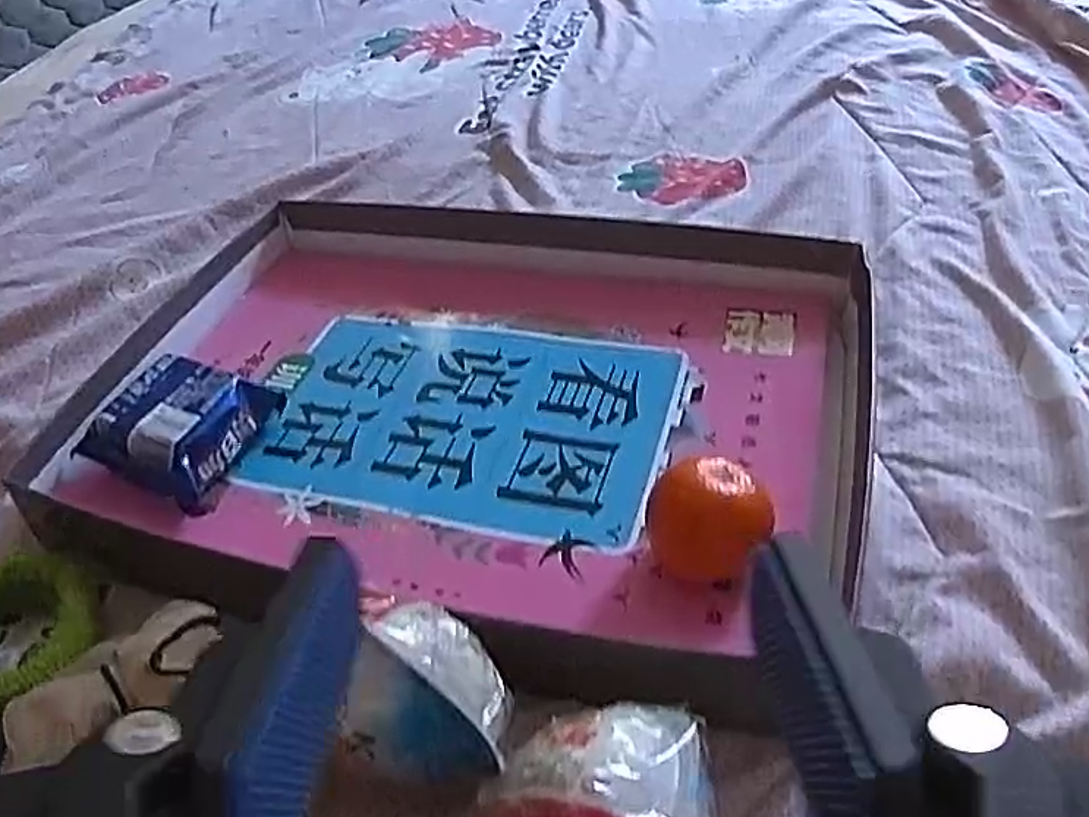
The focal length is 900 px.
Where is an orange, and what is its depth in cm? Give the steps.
Location: (711, 519)
Edge pixels: (668, 579), (743, 465)
Span in pixels = √((743 − 668)² + (579 − 465)²) = 136 px
Physical span ≈ 4.2 cm
Depth = focal length × physical span / span in pixels = 900 × 4.2 / 136 = 27.8 cm
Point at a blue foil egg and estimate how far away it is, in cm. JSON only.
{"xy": [425, 693], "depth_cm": 20.0}
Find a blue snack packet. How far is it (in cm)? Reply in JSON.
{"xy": [183, 436], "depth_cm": 31.6}
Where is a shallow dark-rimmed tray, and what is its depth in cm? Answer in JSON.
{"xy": [572, 236], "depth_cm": 42.8}
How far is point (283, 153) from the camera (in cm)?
56.5
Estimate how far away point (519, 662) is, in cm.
24.2
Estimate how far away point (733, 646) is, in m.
0.253
